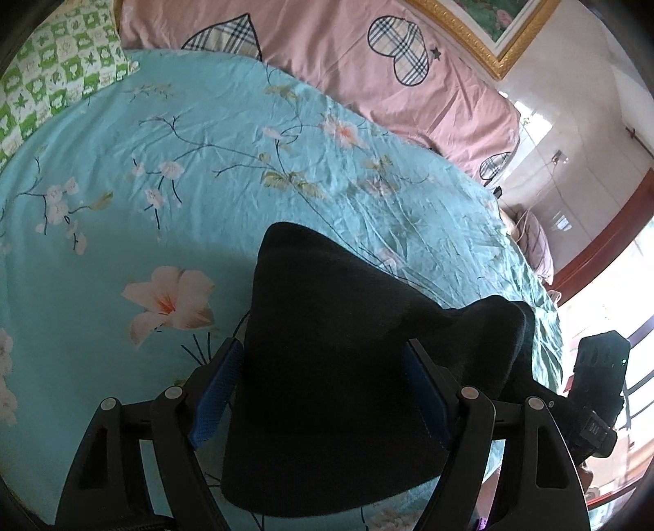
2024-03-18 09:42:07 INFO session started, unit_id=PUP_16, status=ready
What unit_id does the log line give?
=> PUP_16
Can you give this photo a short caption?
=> Dark cloth on a floral bed
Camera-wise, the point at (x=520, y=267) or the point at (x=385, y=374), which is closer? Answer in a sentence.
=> The closer one is the point at (x=385, y=374).
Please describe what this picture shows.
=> A gripper with open jaws reaches over a piece of black cloth lying on a bed with a teal floral sheet, with pink and green patterned fabric near the far edge.
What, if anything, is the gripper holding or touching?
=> The gripper's jaws are open around part of the black cloth, but it doesn't clearly have a grip on anything.
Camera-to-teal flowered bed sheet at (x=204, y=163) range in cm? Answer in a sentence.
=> I'd estimate 22.7 cm.
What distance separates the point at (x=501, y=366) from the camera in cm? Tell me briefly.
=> Roughly 12.8 cm from the viewpoint.
